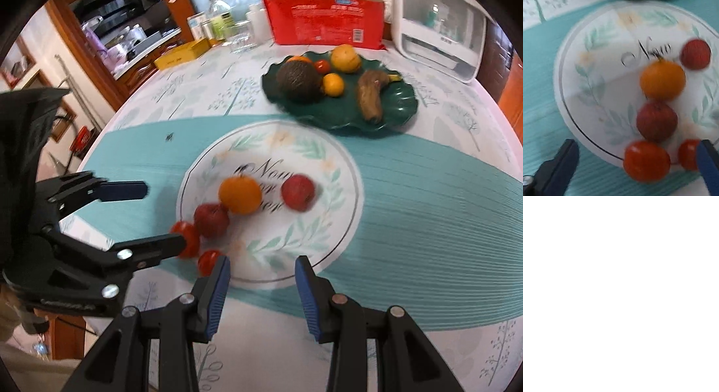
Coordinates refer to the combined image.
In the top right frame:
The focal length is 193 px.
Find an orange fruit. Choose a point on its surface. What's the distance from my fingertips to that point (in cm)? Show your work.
Where the fingertips would meet: pixel (634, 143), depth ≈ 13.1 cm
Orange fruit: pixel (662, 79), depth ≈ 15.4 cm
Ahead = object depth − fingertip depth = 15.4 − 13.1 = 2.3 cm
Right of the fingertips ≈ 2.2 cm
Down from the fingertips ≈ -4.5 cm
Distance = √(ahead² + right² + down²) = √(2.3² + 2.2² + (-4.5)²) = 5.5 cm
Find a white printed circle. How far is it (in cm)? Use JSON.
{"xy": [586, 81], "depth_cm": 18.3}
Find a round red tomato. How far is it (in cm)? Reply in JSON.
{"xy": [646, 161], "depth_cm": 13.5}
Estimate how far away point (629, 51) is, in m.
0.201
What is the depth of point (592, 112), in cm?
17.2
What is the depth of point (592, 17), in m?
0.217
